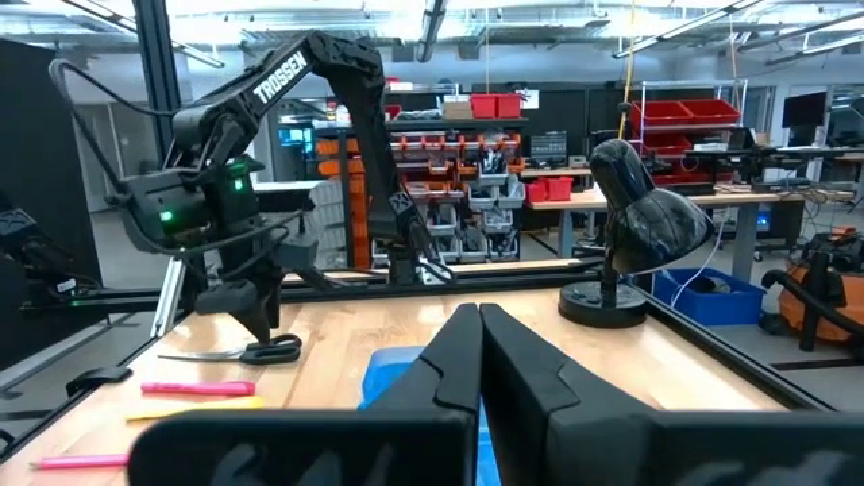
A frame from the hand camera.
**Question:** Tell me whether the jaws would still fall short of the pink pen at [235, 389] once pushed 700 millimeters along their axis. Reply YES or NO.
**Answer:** NO.

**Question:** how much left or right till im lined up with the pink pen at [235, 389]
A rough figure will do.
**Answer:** Left 226 millimeters.

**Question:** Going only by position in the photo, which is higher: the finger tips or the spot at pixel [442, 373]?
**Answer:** The finger tips.

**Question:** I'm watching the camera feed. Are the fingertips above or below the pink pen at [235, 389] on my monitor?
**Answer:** Above.

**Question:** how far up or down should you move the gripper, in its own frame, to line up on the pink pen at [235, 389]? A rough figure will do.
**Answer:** Down 256 millimeters.

